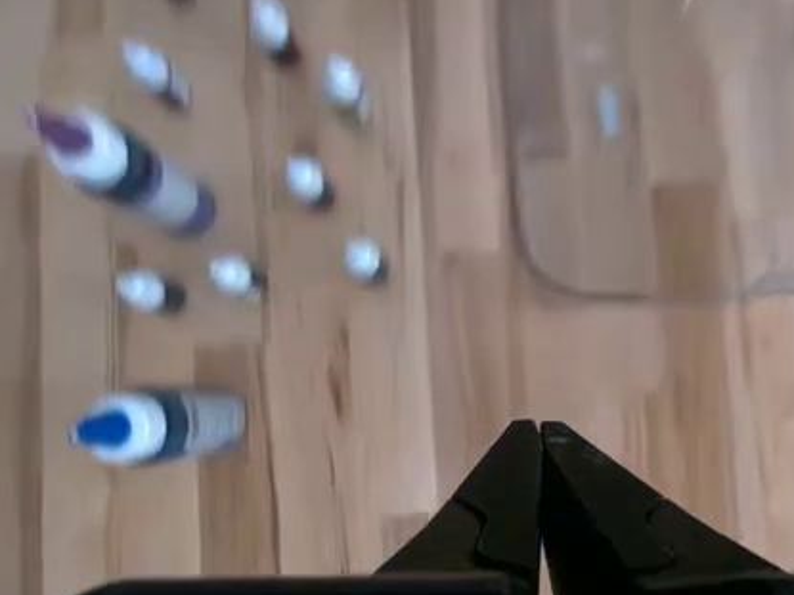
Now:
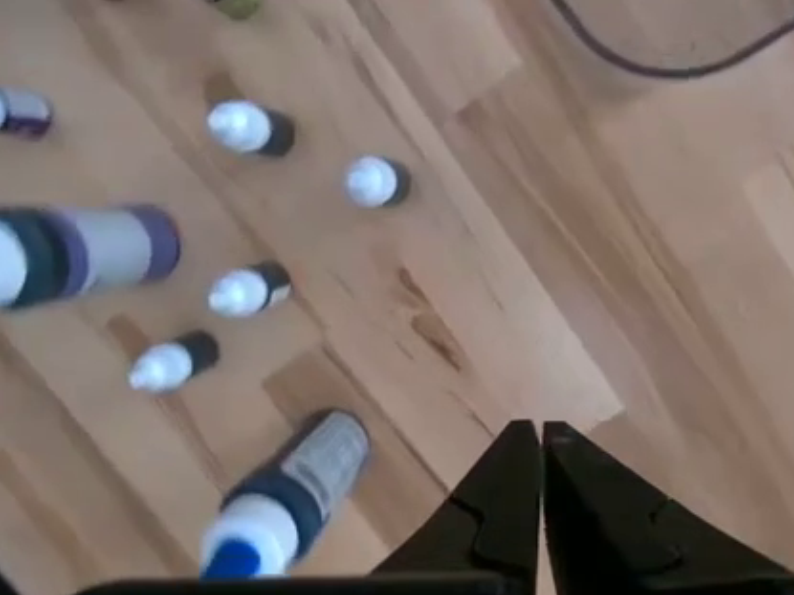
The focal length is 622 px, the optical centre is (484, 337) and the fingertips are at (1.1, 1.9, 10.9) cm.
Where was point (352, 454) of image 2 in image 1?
[228, 430]
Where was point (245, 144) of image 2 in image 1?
[299, 191]
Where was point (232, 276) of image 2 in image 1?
[234, 260]
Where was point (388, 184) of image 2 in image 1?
[371, 268]
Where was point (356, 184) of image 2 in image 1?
[352, 255]
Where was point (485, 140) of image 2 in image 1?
[448, 278]
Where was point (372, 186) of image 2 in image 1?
[361, 262]
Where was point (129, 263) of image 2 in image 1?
[179, 211]
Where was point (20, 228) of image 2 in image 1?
[138, 151]
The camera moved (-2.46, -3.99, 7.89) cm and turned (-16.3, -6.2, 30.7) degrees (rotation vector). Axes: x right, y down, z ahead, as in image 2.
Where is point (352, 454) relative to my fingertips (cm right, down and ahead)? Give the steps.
In image 1: (228, 430)
Lens distortion: small
Without the rotation = (228, 430) rotated by (16.3, 6.2, -30.7) degrees = (339, 354)
Shift in y = 354 - 454 = -100 px
Pixels from centre = 354 - 337 = 17 px
Depth = (focal length * move down - pixels from centre * move ahead) / shift = (622 * (-3.99) - 17 * 7.89) / (-100) = (-2481.78 - 134.13) / (-100) = -2615.91 / (-100) = 26.2 cm
Right of the camera = (x - centre x) * depth / focal length = (352 - 484) * 26.2 / 622 = -5.6 cm
Down from the camera = (y - centre y) * depth / focal length = (454 - 337) * 26.2 / 622 = 4.9 cm
From the fingertips = (right, down, depth) - fingertips = (-5.6, 4.9, 26.2) - (1.1, 1.9, 10.9) = (-6.7, 3.0, 15.3) cm
Between the fingers? no
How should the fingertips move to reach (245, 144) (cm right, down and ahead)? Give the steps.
In image 1: (299, 191)
Lens distortion: small
Without the rotation = (299, 191) rotated by (16.3, 6.2, -30.7) degrees = (256, 113)
Shift in y = 113 - 144 = -31 px
Pixels from centre = 113 - 337 = -224 px
Depth = (focal length * move down - pixels from centre * move ahead) / shift = (622 * (-3.99) - (-224) * 7.89) / (-31) = (-2481.78 - (-1767.36)) / (-31) = -714.42 / (-31) = 23.0 cm
Right of the camera = (x - centre x) * depth / focal length = (245 - 484) * 23.0 / 622 = -8.8 cm
Down from the camera = (y - centre y) * depth / focal length = (144 - 337) * 23.0 / 622 = -7.1 cm
From the fingertips = (right, down, depth) - fingertips = (-8.8, -7.1, 23.0) - (1.1, 1.9, 10.9) = (-9.9, -9.0, 12.1) cm
Between the fingers? no
